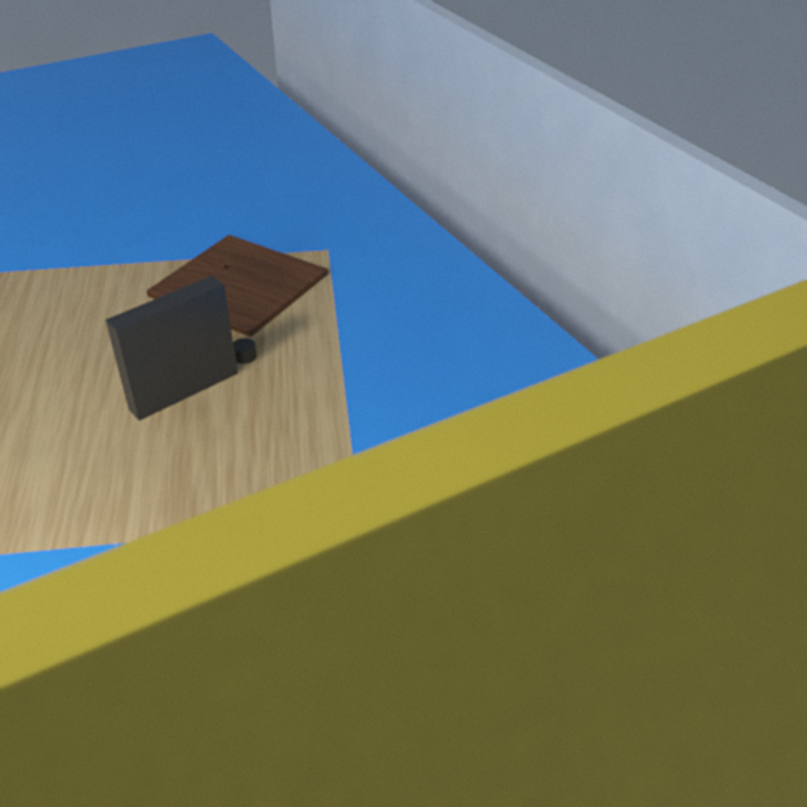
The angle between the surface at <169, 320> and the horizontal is 90°.
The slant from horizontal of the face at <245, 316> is 0°.
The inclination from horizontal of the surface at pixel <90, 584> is 0°.
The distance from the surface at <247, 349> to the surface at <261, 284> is 0.129 metres.
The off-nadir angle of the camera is 49°.
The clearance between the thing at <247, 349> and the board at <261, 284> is 0.022 metres.
